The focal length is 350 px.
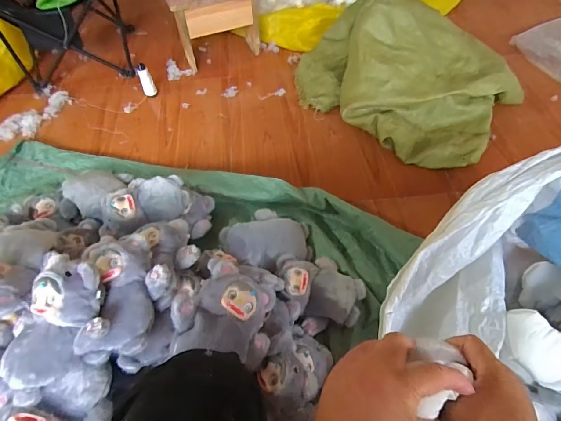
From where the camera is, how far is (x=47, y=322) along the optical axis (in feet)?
1.769

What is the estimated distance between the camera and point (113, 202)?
0.794 metres

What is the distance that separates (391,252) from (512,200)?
0.274m

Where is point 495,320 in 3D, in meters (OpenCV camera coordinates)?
(0.372, 0.189, 0.605)

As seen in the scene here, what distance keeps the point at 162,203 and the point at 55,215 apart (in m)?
0.272

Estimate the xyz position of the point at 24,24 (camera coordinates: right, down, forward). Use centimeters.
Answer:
(-81.1, -59.1, 111.9)

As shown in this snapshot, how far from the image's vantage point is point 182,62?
1263 mm

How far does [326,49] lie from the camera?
120.9cm

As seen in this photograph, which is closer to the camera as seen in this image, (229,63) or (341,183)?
(341,183)

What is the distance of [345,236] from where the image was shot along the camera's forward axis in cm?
84.5

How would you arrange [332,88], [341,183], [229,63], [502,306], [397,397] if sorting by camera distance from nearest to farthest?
[397,397] < [502,306] < [341,183] < [332,88] < [229,63]

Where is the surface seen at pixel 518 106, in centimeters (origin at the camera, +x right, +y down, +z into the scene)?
(75.5, -33.0, 110.3)

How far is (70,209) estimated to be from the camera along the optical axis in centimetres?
87.1

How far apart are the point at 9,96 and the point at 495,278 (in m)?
1.464

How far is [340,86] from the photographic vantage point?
3.641ft

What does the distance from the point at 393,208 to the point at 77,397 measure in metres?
0.760

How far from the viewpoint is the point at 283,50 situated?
129.3 centimetres

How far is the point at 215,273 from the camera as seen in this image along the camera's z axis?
61.0 cm

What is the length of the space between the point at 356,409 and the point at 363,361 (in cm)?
3.8

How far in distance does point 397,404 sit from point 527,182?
18.46 inches

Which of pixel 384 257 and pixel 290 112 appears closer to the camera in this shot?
pixel 384 257

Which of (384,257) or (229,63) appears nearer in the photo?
(384,257)

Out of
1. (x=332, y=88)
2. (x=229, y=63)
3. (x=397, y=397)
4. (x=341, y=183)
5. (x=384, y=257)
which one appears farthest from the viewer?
(x=229, y=63)
